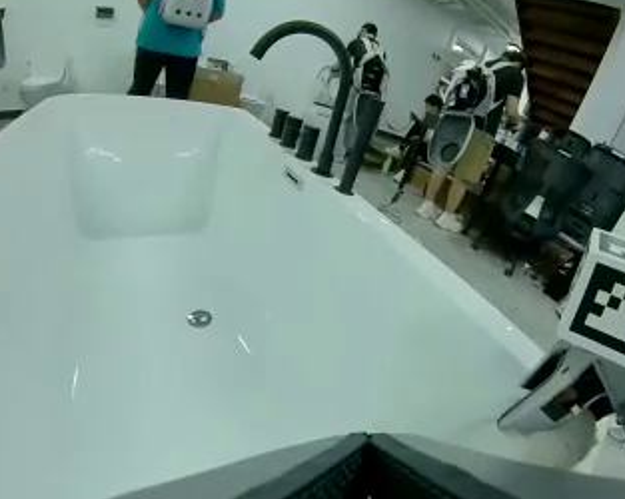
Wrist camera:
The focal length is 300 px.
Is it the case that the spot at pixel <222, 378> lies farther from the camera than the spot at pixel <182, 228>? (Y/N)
N
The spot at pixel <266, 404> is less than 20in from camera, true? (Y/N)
N
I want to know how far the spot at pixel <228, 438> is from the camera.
21.3in
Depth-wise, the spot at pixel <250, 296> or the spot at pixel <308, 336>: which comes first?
the spot at pixel <308, 336>
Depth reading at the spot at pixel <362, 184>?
109.0in
